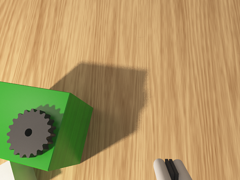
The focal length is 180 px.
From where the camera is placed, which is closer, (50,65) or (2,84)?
(2,84)

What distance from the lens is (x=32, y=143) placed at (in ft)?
0.645

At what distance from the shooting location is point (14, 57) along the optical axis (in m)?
0.367

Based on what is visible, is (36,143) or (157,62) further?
(157,62)

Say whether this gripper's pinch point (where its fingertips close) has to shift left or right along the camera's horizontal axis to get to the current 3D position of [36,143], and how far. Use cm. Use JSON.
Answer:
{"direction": "left", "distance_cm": 12.6}

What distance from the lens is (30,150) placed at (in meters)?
0.194

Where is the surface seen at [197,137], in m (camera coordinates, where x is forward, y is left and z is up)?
(0.268, -0.115, -0.070)

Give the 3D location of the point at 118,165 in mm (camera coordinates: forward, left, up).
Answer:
(275, 3, -114)

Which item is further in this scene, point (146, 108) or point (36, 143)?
point (146, 108)

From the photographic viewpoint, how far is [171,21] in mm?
333

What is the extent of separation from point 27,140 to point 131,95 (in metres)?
0.166

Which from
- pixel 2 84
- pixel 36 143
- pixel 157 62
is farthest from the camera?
pixel 157 62

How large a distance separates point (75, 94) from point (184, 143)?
0.195 metres

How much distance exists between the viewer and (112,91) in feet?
1.022

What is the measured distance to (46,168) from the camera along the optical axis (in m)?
0.198

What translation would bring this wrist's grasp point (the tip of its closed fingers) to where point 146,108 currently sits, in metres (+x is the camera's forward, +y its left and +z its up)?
(0.154, -0.006, 0.028)

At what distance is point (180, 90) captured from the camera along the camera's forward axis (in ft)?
0.961

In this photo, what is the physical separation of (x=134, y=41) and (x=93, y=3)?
0.419ft

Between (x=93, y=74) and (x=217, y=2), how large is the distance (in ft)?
0.848

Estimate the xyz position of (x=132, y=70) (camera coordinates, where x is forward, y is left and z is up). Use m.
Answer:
(0.317, -0.022, 0.035)

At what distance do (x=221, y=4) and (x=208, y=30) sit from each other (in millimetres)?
57

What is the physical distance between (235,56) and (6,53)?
42.8 cm

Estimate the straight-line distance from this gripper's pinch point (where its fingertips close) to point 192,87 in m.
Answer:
0.181

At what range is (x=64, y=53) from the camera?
1.149 feet

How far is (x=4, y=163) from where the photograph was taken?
25.6 centimetres

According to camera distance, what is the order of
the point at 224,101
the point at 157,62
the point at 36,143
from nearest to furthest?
the point at 36,143 → the point at 224,101 → the point at 157,62
